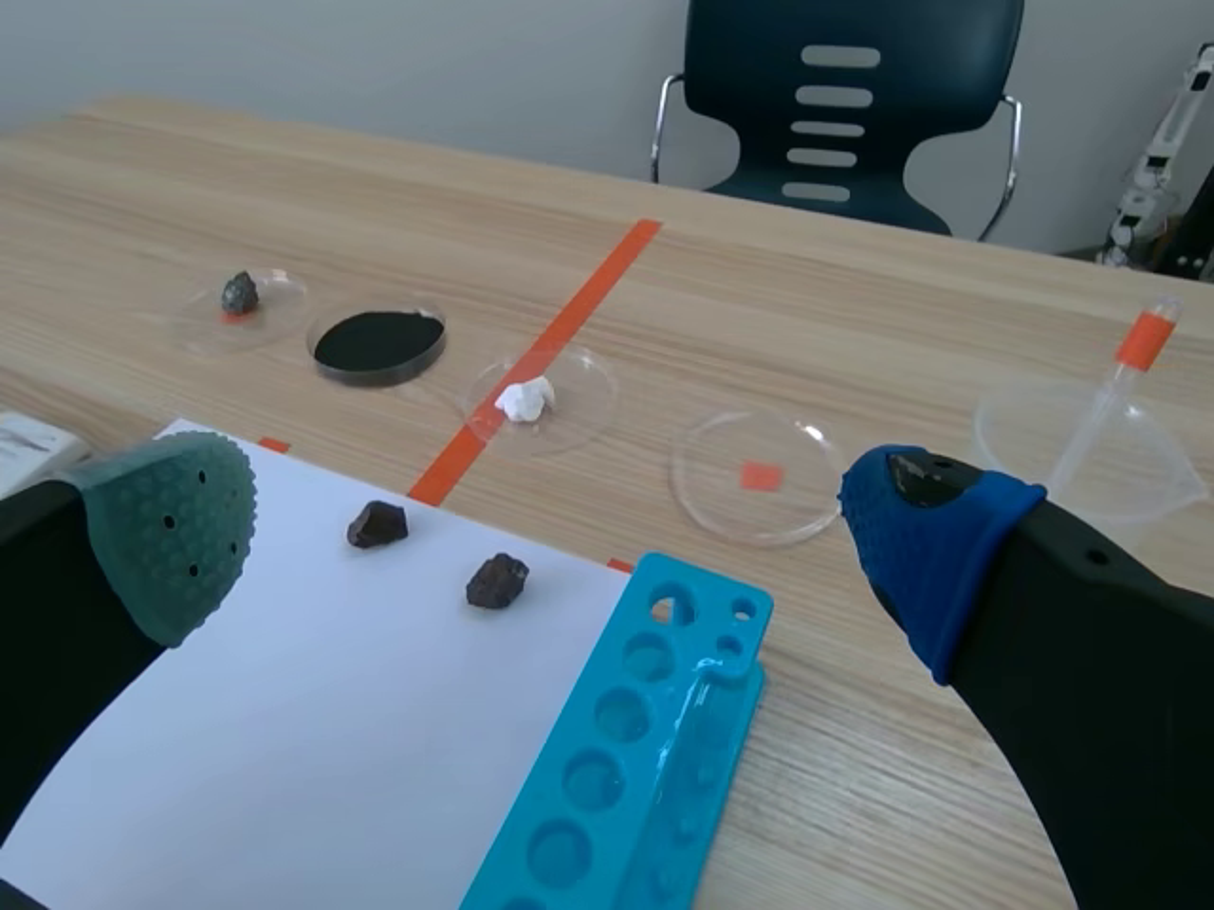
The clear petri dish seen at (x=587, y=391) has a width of 9.2 centimeters.
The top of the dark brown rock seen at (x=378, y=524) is 2.1 centimeters above the tabletop.
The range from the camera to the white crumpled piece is 42.6 centimeters.
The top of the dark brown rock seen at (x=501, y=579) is 2.2 centimeters above the tabletop.
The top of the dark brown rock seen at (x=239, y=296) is 2.1 centimeters above the tabletop.
